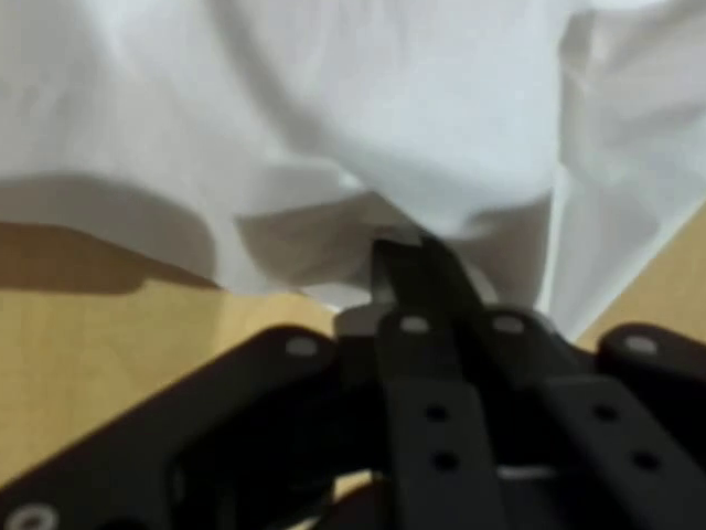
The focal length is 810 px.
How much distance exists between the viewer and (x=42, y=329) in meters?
0.163

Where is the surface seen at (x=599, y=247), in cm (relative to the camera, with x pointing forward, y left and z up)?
(16.9, -4.9, 0.4)

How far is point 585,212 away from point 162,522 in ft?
0.357

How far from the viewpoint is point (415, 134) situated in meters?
0.146

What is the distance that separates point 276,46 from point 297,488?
0.232 ft

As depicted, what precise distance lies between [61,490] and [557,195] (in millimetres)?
109

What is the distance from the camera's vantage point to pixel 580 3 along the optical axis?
5.58 inches

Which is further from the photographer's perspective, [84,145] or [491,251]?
[491,251]

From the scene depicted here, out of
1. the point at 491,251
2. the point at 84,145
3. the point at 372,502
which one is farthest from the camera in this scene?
the point at 491,251

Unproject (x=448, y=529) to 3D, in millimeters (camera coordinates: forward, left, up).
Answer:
(79, -9, -25)

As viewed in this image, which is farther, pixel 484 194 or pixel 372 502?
pixel 484 194

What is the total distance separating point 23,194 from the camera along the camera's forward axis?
140mm

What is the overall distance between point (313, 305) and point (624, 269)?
6.4cm

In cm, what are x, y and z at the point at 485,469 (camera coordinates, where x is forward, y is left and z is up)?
(9.1, -1.4, -2.2)

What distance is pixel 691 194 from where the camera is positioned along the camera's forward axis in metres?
0.165

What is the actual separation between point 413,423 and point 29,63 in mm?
82

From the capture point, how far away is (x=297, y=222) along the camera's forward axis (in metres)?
0.155

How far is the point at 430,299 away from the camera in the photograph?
141 mm

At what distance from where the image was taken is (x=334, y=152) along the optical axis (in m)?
0.146

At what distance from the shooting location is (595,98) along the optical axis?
151 mm

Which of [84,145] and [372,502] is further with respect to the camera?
[84,145]

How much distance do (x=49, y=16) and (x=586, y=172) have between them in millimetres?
102

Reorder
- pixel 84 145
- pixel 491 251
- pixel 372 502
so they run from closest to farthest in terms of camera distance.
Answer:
pixel 372 502
pixel 84 145
pixel 491 251
